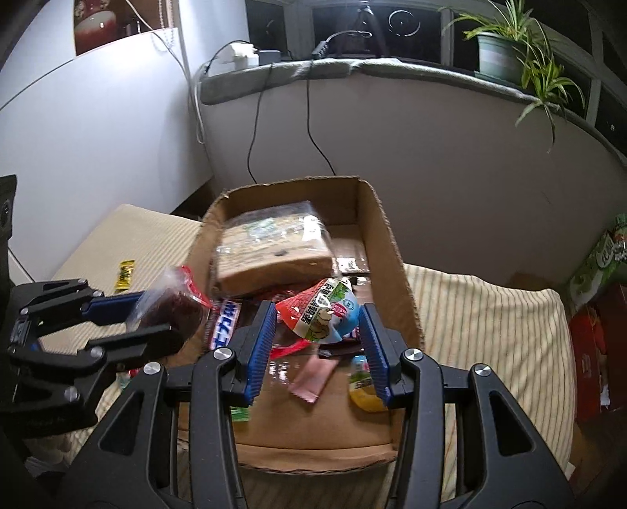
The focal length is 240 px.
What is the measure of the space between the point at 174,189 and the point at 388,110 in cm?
58.7

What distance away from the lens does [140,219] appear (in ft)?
1.18

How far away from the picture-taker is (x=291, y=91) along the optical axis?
1.425 feet

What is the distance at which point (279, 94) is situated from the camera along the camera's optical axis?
448 millimetres

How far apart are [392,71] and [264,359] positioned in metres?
0.47

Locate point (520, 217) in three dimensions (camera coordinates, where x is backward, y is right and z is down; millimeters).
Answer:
(-402, 471, -68)

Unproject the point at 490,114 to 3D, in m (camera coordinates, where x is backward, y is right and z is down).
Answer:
(-0.307, 0.323, -0.246)

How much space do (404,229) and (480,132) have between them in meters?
0.30

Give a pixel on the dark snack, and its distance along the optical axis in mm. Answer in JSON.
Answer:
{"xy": [174, 309], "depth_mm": 108}

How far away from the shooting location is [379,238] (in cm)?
21.4

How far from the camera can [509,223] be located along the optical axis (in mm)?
425

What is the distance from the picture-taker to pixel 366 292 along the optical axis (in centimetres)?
22.1

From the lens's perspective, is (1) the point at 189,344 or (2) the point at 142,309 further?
(1) the point at 189,344

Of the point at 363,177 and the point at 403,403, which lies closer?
the point at 403,403

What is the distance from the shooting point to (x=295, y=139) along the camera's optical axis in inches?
20.16

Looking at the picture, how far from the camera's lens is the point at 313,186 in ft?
0.88

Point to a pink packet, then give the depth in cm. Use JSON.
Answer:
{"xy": [314, 378], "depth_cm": 15.9}

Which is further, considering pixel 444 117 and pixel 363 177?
pixel 363 177

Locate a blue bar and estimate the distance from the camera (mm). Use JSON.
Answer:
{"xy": [225, 325], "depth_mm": 185}

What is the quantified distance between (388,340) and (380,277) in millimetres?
123
